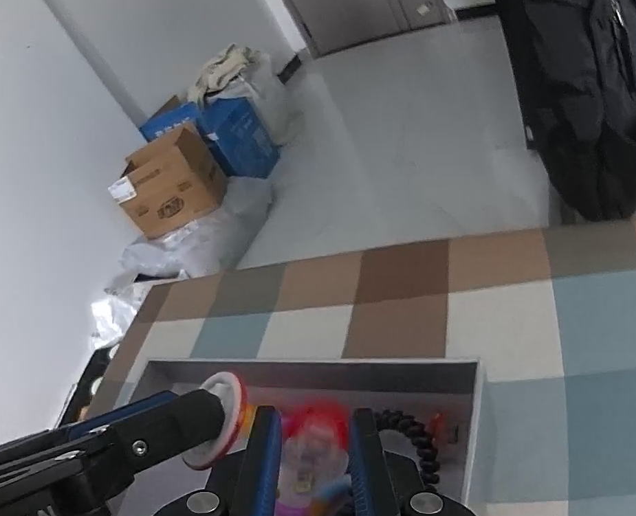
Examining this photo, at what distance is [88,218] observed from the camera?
3.565 feet

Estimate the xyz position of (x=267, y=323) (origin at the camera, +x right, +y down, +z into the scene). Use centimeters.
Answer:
(-3.6, 4.6, 29.8)

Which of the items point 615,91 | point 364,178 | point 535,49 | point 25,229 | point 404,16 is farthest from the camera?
point 404,16

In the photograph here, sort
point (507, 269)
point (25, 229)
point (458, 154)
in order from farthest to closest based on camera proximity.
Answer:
point (458, 154), point (25, 229), point (507, 269)

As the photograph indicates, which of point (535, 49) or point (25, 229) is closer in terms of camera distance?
point (535, 49)

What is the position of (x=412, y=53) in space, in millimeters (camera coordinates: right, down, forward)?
(444, -988, 1835)

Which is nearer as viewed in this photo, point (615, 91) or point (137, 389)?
point (137, 389)

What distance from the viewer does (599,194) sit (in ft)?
1.199

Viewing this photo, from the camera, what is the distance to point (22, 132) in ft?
2.968

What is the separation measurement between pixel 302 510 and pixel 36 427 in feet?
3.373

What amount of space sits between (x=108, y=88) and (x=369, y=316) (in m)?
1.318

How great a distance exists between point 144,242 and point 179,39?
91.7 cm

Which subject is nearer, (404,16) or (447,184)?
(447,184)

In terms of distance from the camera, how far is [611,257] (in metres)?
0.208

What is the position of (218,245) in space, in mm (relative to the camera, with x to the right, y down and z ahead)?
(-259, -35, 1087)

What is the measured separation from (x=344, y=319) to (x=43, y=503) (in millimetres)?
218

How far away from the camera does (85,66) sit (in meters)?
1.089

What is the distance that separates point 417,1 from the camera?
1989 millimetres

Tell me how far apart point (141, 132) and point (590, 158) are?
130.4cm

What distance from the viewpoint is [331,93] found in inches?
71.26

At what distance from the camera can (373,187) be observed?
1.149m

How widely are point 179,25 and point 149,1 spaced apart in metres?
0.182

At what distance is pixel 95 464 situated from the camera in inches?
3.54
